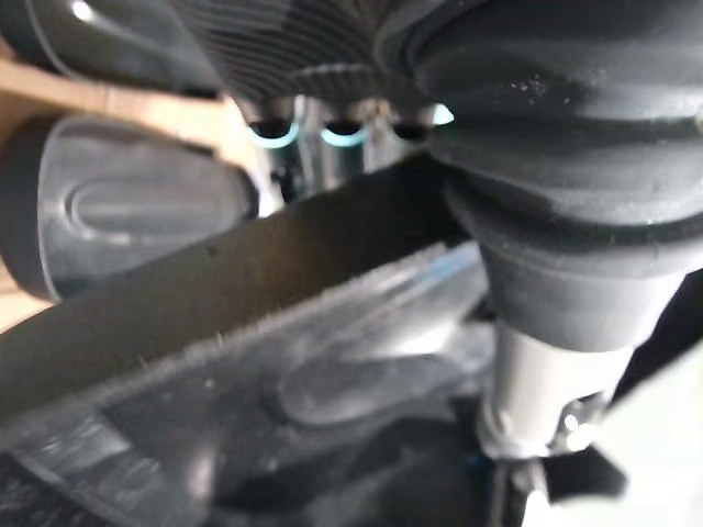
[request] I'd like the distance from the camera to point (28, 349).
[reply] approx. 8.1 cm
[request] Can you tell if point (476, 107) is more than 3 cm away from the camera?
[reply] yes
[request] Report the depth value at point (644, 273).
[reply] approx. 6.3 cm
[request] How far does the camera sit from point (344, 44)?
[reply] approx. 7.4 cm
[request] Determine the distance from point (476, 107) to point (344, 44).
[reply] approx. 3.5 cm
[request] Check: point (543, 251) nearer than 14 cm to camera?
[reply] yes
